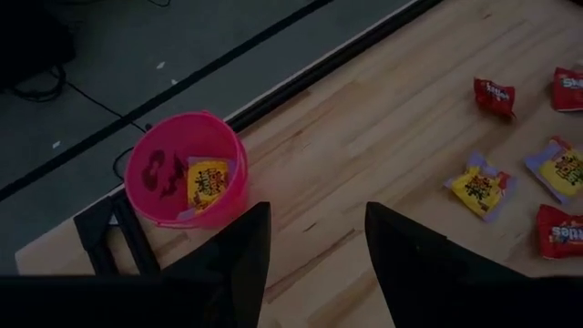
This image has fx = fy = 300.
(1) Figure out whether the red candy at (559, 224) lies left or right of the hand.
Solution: right
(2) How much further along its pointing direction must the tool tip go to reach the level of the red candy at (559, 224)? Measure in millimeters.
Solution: approx. 229 millimeters
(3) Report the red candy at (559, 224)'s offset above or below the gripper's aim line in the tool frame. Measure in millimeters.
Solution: down by 140 millimeters
